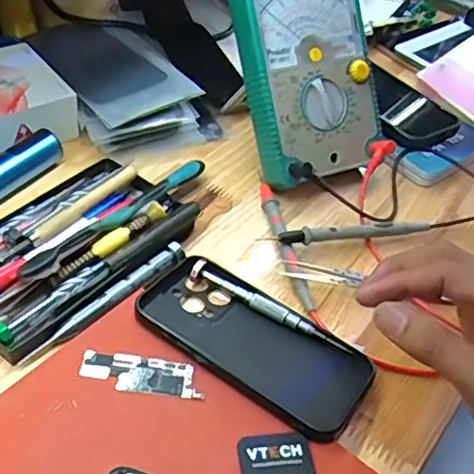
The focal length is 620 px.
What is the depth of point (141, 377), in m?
0.371
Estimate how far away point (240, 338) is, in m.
0.389
